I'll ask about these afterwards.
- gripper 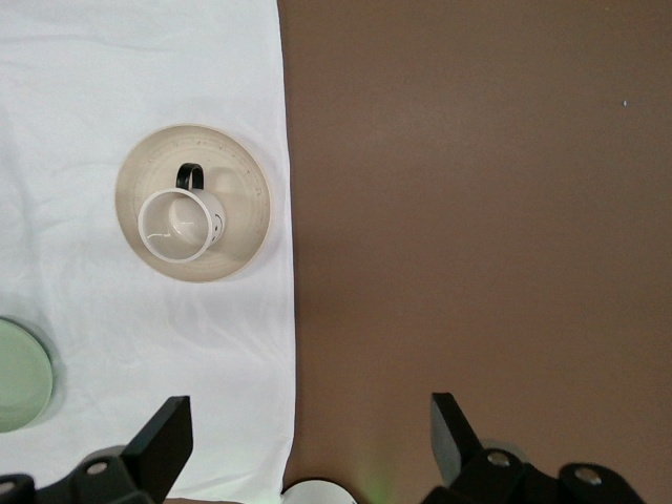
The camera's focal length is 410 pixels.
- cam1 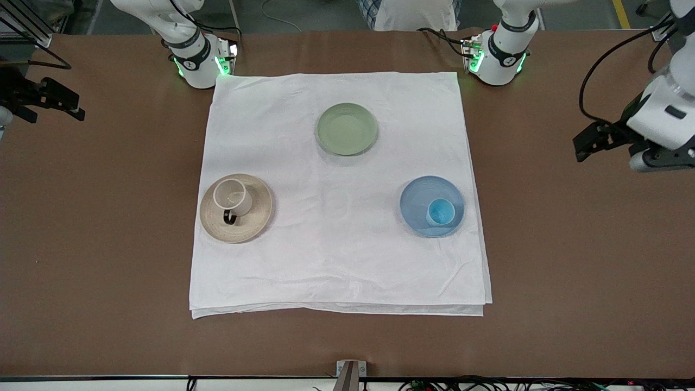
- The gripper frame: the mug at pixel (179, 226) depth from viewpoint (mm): 599
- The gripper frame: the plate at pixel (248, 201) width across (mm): 220
